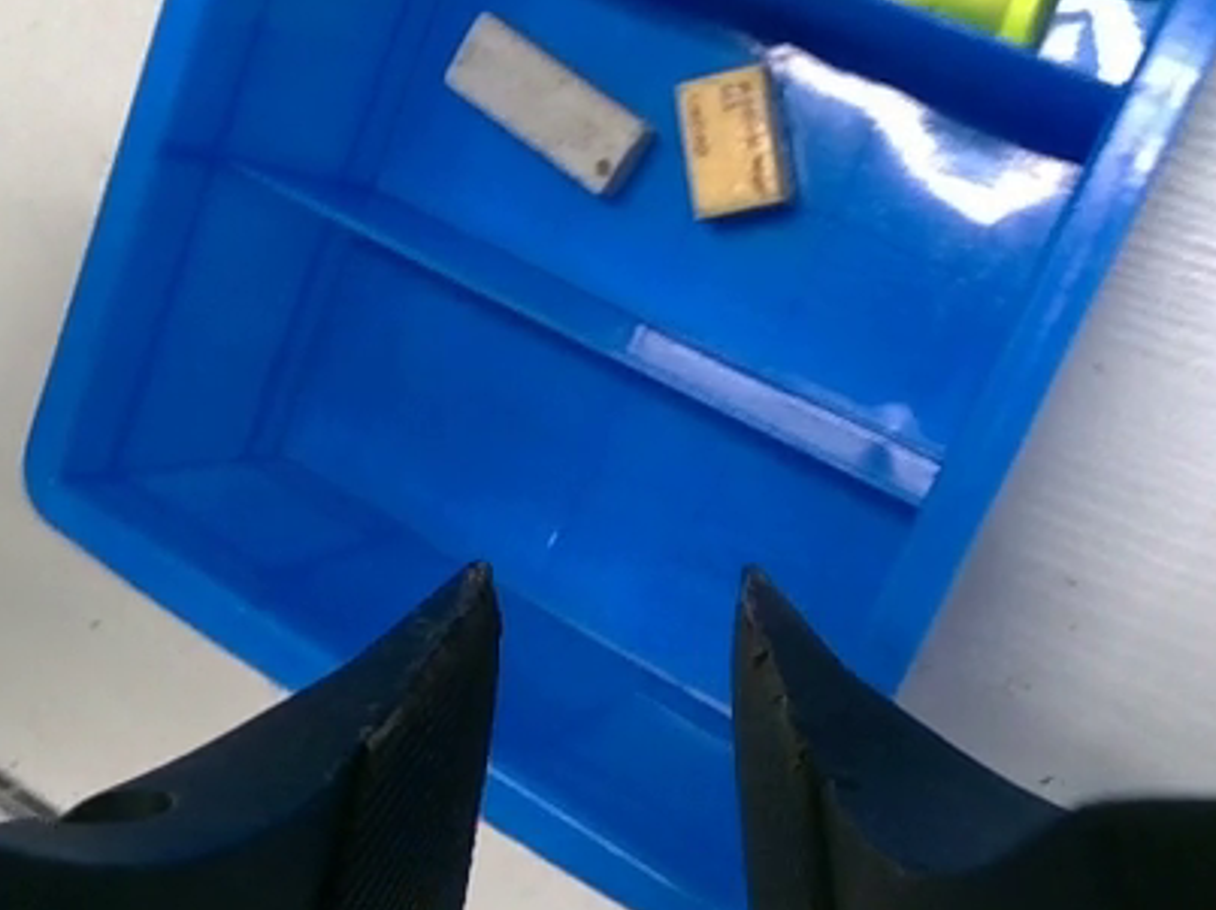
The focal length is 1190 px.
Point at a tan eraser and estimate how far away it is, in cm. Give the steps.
Pixel: (733, 146)
Endpoints: (717, 72), (745, 208)
Span in the image = √((745 − 717)² + (208 − 72)²) = 139 px
True span ≈ 3.2 cm
Distance = focal length × true span ÷ span in the image = 1190 × 3.2 ÷ 139 = 27.4 cm
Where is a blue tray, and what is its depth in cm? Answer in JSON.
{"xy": [370, 358], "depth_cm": 33.1}
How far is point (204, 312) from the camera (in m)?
0.29
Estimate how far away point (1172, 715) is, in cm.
26.7
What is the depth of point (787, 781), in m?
0.09
